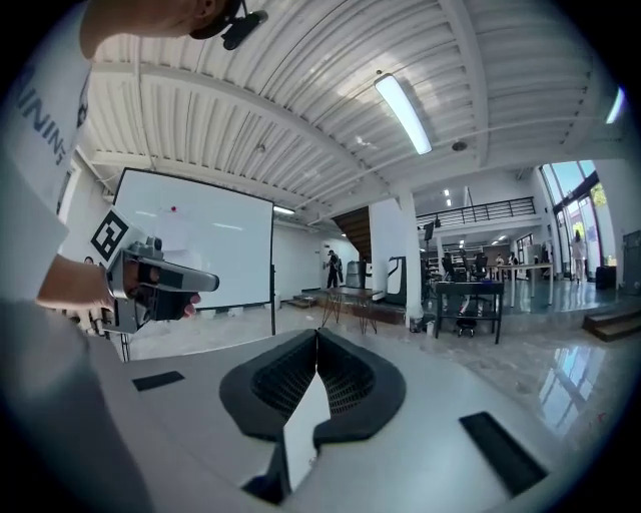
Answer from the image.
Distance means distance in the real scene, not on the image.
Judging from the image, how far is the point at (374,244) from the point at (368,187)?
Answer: ~134 centimeters
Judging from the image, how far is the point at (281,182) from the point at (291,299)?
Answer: ~365 centimeters
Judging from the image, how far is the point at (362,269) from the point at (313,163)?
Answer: ~329 centimeters
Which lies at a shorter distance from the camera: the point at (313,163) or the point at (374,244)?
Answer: the point at (313,163)
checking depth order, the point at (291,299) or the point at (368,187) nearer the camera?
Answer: the point at (368,187)
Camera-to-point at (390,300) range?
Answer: ~321 centimeters
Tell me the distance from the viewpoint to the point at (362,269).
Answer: ~458 centimeters
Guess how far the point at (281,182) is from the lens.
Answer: ~304 centimeters
